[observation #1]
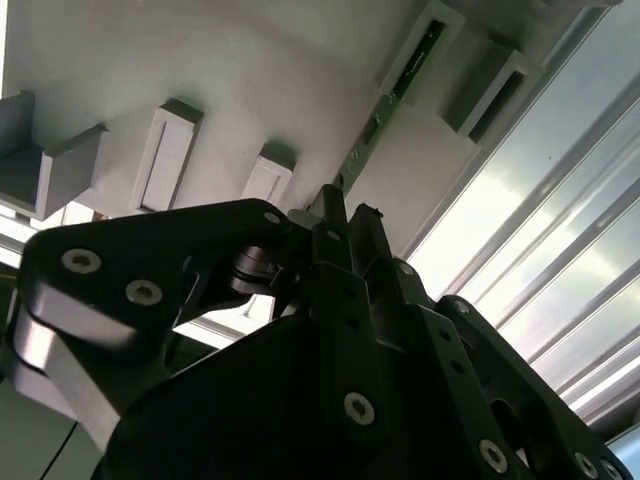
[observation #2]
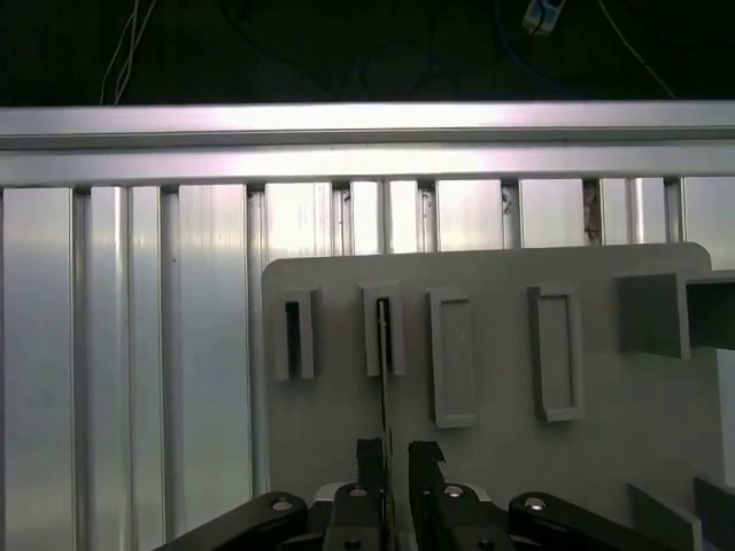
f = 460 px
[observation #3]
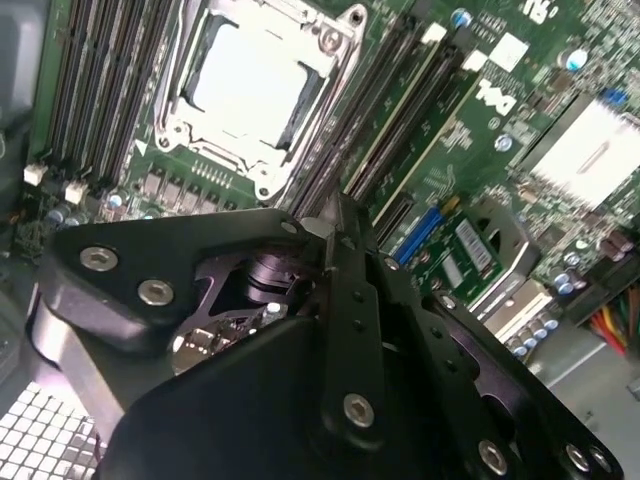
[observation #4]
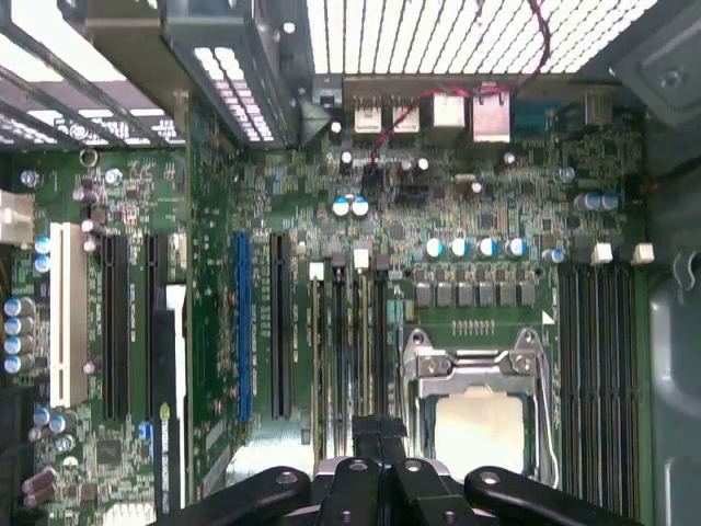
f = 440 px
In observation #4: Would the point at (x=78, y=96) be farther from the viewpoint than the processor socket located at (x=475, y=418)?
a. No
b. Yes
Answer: a
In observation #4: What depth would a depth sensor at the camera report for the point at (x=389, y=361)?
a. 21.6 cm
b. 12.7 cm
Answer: a
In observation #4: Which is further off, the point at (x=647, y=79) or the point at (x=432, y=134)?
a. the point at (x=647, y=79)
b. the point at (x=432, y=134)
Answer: b
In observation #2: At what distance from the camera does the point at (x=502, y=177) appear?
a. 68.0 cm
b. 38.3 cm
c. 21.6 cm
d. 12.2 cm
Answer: c
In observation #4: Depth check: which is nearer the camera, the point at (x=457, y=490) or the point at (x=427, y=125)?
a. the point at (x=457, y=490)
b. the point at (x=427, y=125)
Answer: a
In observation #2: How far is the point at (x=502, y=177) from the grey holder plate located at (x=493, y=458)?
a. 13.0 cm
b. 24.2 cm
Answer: a
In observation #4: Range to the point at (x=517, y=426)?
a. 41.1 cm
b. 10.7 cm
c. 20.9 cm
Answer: c
